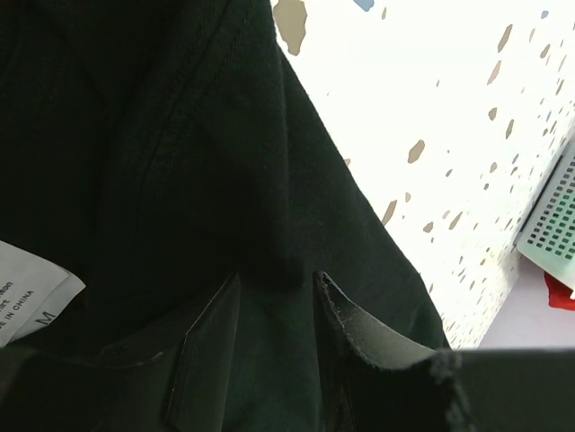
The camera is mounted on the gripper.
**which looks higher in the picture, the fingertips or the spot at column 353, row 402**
The fingertips

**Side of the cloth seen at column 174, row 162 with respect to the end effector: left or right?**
Left

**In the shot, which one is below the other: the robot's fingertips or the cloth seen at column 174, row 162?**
The robot's fingertips

